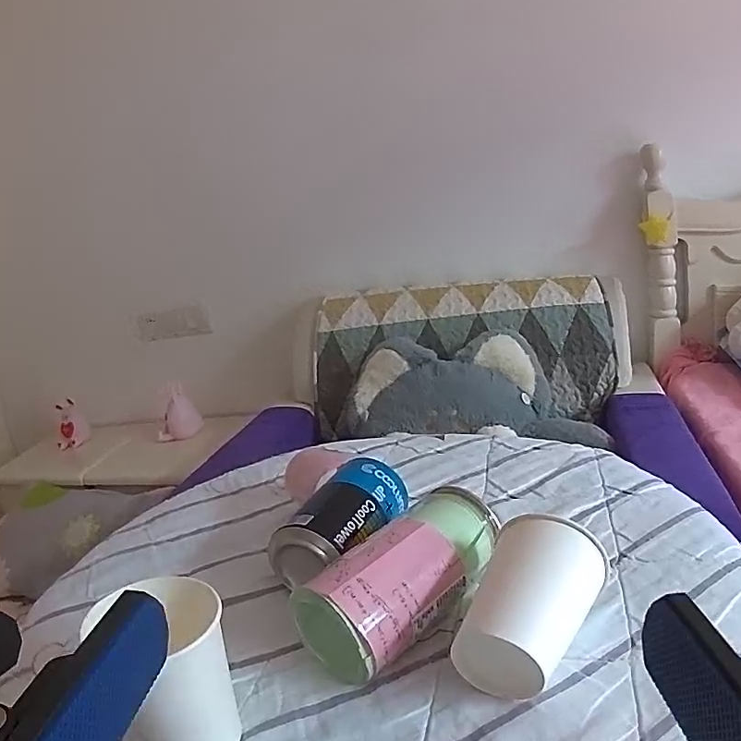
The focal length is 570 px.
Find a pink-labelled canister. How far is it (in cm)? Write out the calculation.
Location: (389, 589)
Opposite edges: (369, 539), (432, 624)
Size in the image = √((432 − 369)² + (624 − 539)²) = 106 px
Physical size ≈ 6.2 cm
Distance from the camera = focal length × physical size ÷ size in the image = 570 × 6.2 ÷ 106 = 33.3 cm
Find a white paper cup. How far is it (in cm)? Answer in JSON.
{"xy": [542, 580], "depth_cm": 28.1}
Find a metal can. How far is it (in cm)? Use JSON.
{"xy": [363, 493], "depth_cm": 41.2}
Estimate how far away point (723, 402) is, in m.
0.990
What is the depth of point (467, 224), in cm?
128.3
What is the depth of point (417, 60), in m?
1.146
